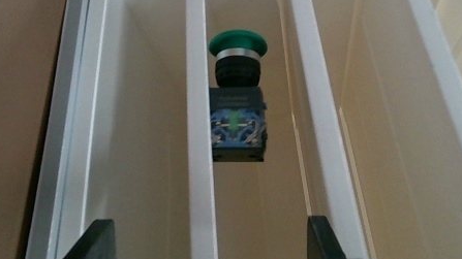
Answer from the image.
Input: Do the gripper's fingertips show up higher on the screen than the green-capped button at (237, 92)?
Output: no
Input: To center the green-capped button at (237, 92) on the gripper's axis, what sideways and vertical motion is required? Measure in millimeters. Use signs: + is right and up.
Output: 10, 49
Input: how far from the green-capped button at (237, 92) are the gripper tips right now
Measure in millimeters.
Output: 93
